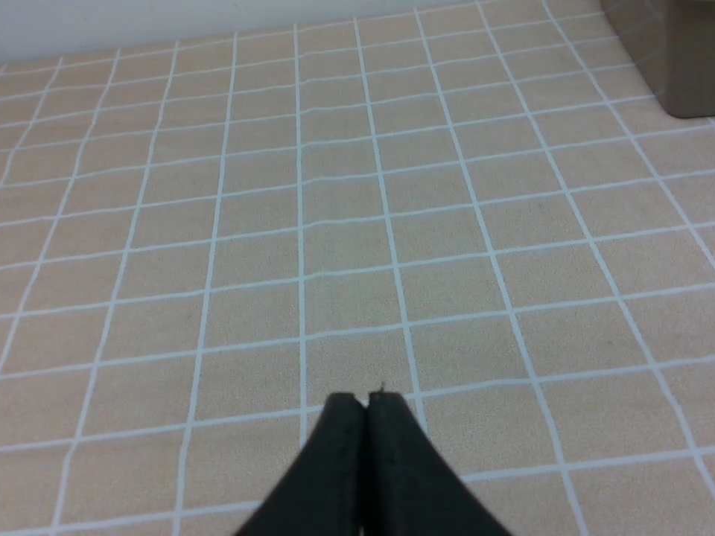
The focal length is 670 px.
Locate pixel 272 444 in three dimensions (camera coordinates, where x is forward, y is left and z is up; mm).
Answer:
(266, 34, -70)

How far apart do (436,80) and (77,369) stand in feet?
0.948

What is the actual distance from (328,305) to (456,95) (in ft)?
0.631

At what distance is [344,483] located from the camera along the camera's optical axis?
0.279 feet

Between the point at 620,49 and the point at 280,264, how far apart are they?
28.4 centimetres

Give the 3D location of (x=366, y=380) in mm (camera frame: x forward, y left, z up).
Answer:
(283, -4, -48)

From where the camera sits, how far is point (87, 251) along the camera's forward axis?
1.187 feet

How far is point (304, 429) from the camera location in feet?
0.882

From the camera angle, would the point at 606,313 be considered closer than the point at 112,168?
Yes

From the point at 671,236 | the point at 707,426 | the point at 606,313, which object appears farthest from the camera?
the point at 671,236

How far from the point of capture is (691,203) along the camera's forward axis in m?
0.342

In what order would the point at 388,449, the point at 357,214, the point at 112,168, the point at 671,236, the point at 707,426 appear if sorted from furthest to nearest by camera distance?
the point at 112,168 > the point at 357,214 > the point at 671,236 > the point at 707,426 > the point at 388,449

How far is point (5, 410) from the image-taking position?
0.952 ft

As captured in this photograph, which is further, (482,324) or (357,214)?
(357,214)

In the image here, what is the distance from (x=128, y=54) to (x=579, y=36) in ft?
1.112

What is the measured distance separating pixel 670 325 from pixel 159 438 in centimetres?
21.9

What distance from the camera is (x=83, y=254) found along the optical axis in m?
0.360

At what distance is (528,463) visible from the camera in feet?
0.819

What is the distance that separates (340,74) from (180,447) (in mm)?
296

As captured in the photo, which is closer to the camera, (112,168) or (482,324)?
(482,324)

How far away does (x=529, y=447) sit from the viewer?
0.834 feet

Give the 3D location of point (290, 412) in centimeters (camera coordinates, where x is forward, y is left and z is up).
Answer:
(27.6, 2.7, -5.9)

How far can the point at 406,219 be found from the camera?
0.355 metres
